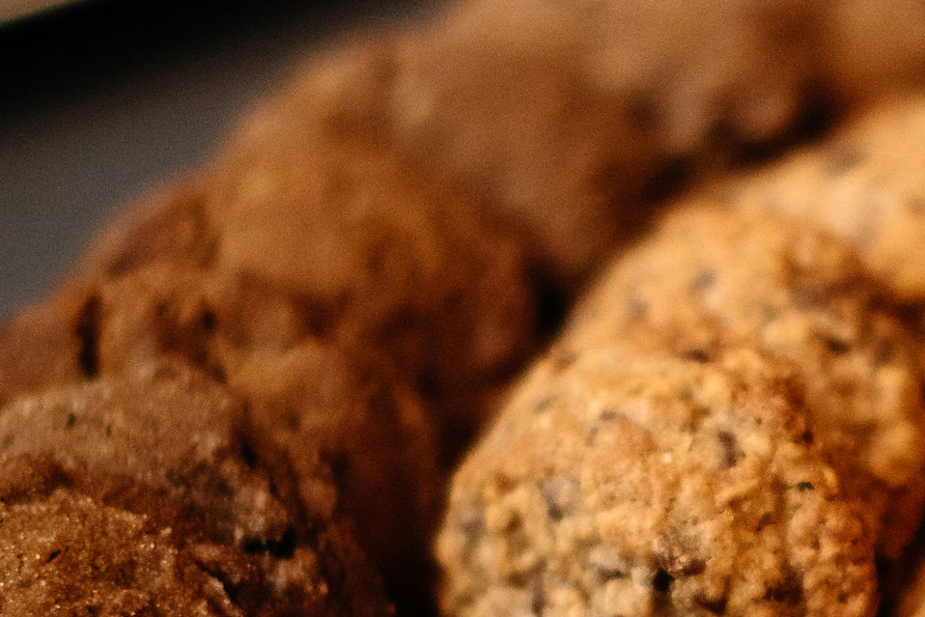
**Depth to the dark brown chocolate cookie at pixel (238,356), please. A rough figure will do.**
about 0.41 m

